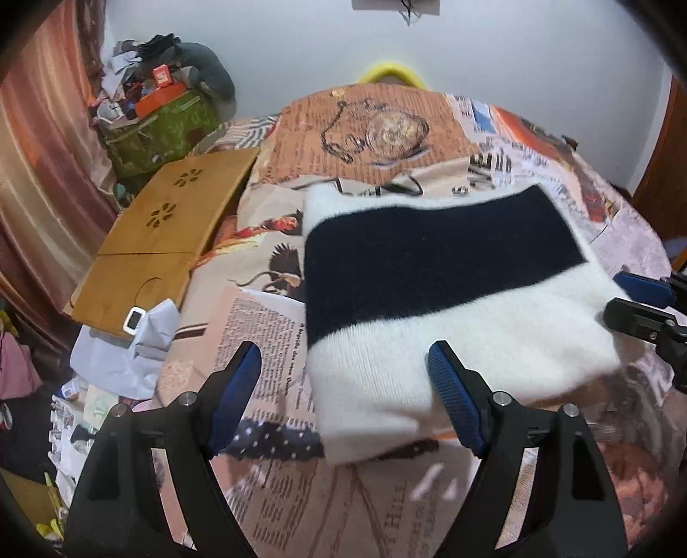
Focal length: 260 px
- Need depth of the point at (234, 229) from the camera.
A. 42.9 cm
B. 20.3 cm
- A
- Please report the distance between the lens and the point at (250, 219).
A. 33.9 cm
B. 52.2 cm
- A
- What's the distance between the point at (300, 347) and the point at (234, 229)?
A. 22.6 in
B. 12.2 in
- B
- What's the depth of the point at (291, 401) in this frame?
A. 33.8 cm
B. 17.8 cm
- B
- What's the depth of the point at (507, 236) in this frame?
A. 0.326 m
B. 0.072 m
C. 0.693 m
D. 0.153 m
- D
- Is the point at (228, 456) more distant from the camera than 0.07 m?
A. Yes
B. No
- A
